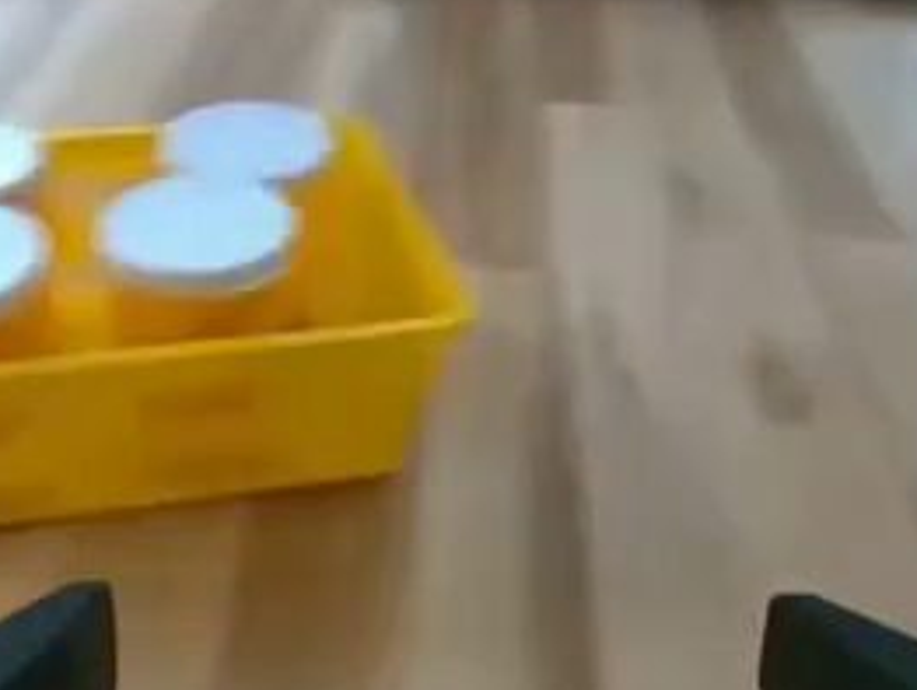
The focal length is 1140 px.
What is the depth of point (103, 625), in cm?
10.2
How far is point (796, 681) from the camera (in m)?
0.101
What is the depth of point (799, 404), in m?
0.347
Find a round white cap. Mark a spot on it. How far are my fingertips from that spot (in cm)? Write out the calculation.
Where the fingertips would meet: at (459, 653), depth ≈ 11.0 cm
Round white cap: at (232, 141), depth ≈ 30.8 cm
Forward = object depth - fingertip depth = 30.8 - 11.0 = 19.8 cm
Right of the fingertips ≈ -4.3 cm
Down from the fingertips ≈ -10.4 cm
Total distance = √(forward² + right² + down²) = √(19.8² + (-4.3)² + (-10.4)²) = 22.8 cm
